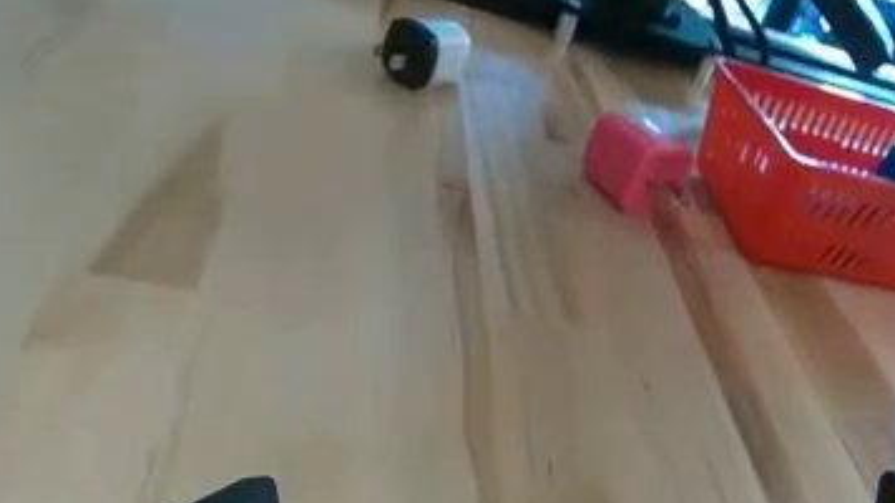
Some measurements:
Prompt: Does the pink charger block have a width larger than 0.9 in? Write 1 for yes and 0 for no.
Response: 1

